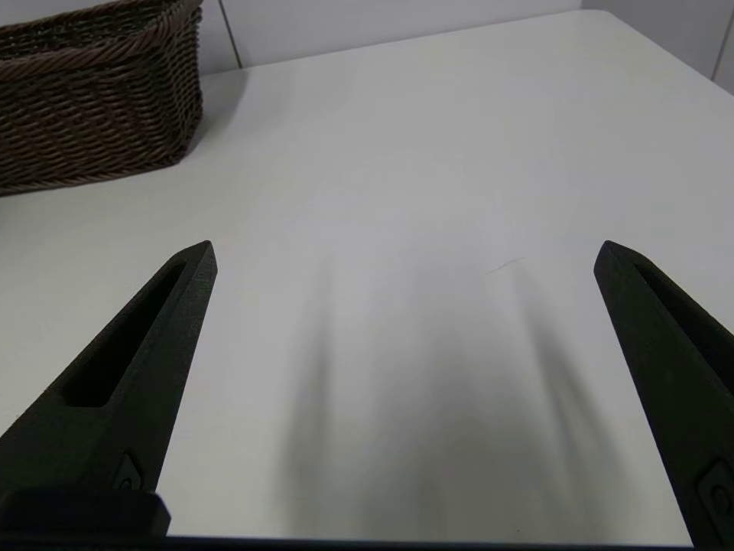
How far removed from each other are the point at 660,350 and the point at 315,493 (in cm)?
14.1

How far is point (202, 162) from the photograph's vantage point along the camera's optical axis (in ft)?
1.363

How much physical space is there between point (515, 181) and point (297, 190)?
0.503 ft

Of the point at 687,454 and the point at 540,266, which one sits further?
the point at 540,266

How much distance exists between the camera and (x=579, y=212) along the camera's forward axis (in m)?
0.313

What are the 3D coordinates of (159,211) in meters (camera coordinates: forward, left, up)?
(0.365, 0.159, 0.049)

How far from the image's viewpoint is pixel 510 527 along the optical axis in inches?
7.19

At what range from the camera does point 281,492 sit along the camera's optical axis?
19.7 centimetres

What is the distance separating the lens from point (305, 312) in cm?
27.1

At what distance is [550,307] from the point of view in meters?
0.259

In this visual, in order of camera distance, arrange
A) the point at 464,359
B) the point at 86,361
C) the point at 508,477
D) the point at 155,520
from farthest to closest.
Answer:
the point at 464,359 > the point at 508,477 > the point at 86,361 > the point at 155,520

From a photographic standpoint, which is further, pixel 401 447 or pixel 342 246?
pixel 342 246

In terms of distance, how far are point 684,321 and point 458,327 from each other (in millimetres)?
144

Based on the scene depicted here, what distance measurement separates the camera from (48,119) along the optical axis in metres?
0.361

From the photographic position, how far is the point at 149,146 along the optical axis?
1.295 ft

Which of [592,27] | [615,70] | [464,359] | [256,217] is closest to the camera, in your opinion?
[464,359]

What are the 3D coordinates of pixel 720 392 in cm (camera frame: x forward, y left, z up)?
(9.3, -6.5, -2.1)

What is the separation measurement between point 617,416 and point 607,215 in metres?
0.141

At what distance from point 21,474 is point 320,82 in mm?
509

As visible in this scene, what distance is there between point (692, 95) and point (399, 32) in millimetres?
311

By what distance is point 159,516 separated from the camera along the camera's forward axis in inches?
2.54

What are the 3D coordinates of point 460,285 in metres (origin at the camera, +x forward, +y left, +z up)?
(0.276, -0.050, -0.006)

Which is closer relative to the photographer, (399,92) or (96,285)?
(96,285)
